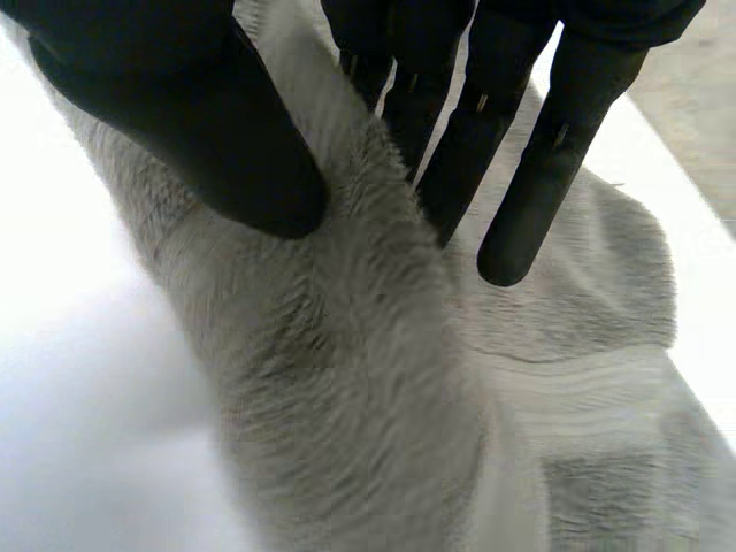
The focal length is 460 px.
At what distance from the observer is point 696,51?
58.3 cm

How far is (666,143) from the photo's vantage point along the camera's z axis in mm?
605

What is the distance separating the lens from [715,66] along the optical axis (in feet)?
1.856

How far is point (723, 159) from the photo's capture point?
55.4 cm

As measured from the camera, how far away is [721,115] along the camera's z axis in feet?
1.832

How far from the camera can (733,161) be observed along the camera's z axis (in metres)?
0.547

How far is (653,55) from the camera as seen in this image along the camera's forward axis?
0.623 metres
